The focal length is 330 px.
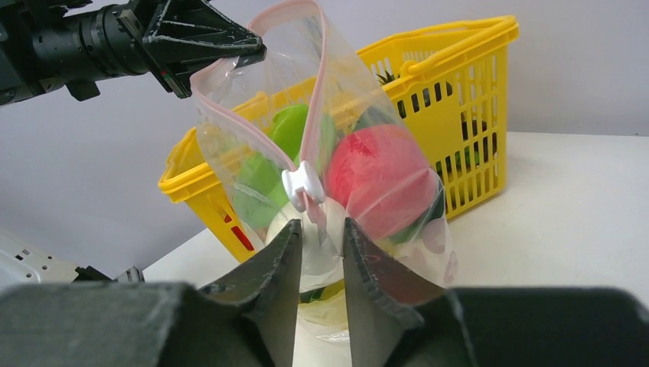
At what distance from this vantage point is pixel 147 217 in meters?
0.76

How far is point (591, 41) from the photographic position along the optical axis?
0.49 m

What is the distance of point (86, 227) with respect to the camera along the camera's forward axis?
2.339 ft

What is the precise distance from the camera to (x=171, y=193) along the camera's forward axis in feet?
1.07

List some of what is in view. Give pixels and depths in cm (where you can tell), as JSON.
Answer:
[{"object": "red apple", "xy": [378, 176]}, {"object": "white slider", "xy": [304, 184], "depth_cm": 14.4}]

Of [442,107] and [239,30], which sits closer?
[239,30]

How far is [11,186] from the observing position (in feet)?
2.08

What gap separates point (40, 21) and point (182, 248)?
22.64 inches

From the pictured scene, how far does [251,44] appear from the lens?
0.25m

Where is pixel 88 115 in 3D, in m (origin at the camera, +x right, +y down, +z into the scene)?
(-0.477, -0.142, 0.659)

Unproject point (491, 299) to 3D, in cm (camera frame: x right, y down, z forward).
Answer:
(1.6, 1.1, 3.2)

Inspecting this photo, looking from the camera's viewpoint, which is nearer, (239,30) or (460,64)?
(239,30)

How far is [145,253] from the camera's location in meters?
0.78

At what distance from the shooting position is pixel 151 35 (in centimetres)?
24.6

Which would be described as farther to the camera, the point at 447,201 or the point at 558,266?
the point at 447,201

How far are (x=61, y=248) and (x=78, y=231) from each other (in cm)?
4.9

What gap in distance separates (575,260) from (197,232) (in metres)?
0.76

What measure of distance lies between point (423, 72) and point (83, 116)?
0.66 m
